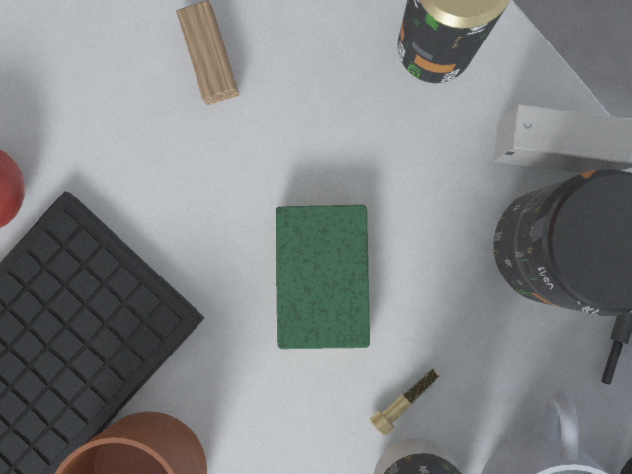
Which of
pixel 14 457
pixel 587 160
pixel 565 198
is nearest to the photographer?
pixel 565 198

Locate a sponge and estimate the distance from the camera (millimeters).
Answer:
[322,276], 499 millimeters

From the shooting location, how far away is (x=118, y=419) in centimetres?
52.5

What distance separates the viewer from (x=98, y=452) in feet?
1.71

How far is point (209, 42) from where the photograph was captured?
20.08 inches

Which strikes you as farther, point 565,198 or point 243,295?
point 243,295

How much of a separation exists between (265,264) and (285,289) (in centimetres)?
3.4

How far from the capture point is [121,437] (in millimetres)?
447

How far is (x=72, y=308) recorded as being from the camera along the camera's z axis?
1.679 ft

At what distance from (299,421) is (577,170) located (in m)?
0.25

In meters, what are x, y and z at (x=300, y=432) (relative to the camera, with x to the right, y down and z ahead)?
(-0.011, 0.135, 0.520)

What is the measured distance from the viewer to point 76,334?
514 mm

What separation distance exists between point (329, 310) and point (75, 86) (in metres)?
0.24

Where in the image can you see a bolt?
(402, 403)

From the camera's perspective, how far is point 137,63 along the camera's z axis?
0.53 metres

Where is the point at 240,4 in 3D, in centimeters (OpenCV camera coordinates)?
(-5.3, -16.4, 53.1)

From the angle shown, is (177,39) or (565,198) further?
(177,39)

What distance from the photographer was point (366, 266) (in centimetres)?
49.8

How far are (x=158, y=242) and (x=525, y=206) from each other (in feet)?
0.82

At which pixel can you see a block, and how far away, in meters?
[207, 52], 0.510 meters

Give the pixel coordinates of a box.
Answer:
(563, 139)
